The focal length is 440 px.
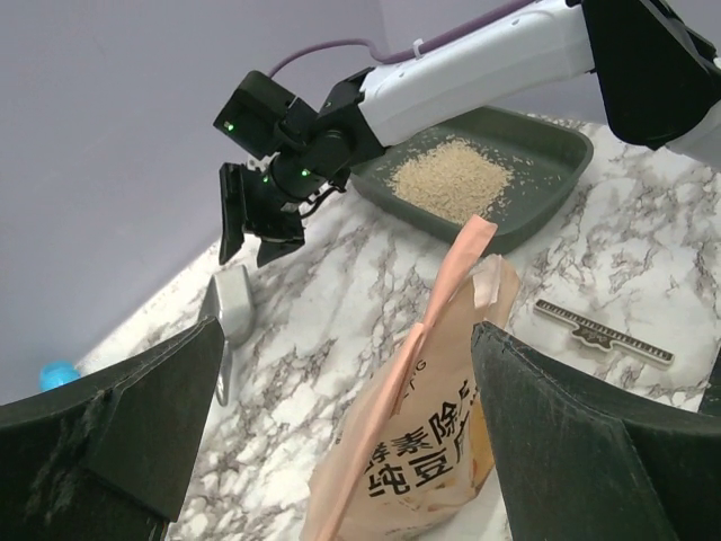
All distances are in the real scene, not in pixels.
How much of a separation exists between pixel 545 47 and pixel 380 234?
405 millimetres

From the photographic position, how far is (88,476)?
0.258 feet

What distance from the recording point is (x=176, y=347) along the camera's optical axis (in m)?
0.116

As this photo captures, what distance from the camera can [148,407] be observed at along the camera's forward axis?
99mm

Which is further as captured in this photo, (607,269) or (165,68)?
(165,68)

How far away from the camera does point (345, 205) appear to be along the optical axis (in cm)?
75.4

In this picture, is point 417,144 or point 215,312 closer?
point 215,312

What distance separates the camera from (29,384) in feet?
2.064

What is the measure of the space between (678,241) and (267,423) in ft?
1.829

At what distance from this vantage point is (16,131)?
0.522 m

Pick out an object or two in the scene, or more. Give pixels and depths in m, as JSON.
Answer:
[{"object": "clean litter", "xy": [451, 178], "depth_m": 0.705}, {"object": "orange-pink printed bag", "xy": [434, 451], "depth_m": 0.277}]

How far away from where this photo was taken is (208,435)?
531mm

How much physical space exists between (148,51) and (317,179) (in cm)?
34.9

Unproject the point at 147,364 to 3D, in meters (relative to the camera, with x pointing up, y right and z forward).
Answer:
(-0.021, -0.051, 0.103)

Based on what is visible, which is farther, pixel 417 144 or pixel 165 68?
pixel 417 144

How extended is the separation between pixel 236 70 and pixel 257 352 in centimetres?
45.4

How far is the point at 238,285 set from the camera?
0.656 meters

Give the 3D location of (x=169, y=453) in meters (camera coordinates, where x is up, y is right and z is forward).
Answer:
(-0.045, -0.049, 0.110)
